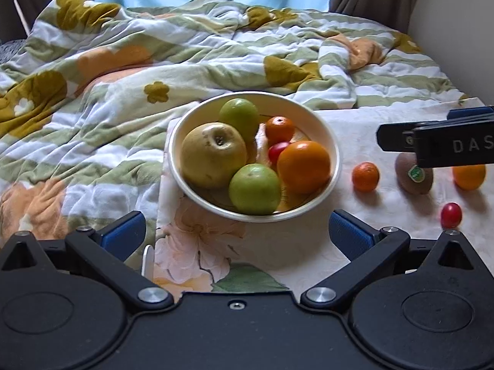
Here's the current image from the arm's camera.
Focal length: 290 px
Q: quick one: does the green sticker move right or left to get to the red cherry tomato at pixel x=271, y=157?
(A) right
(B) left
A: B
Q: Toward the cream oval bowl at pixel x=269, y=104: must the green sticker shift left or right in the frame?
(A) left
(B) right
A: A
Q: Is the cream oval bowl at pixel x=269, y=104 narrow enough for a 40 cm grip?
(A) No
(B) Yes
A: B
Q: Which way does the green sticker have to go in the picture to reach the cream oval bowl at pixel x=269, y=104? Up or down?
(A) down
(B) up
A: B
